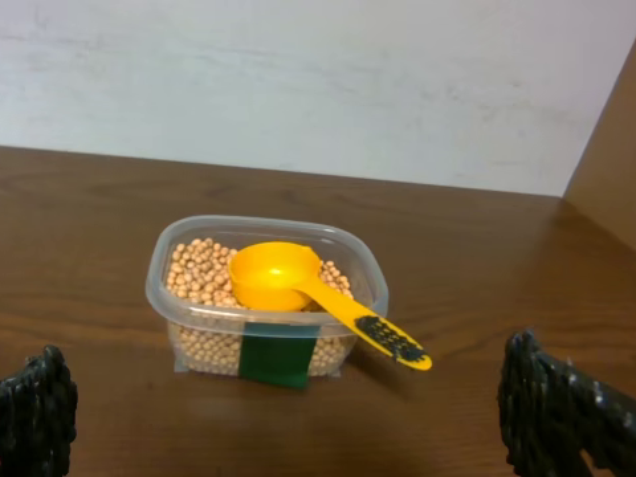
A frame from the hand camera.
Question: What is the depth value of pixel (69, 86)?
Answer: about 50.7 cm

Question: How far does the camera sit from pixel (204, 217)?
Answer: about 32.7 cm

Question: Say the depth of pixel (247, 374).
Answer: about 28.8 cm

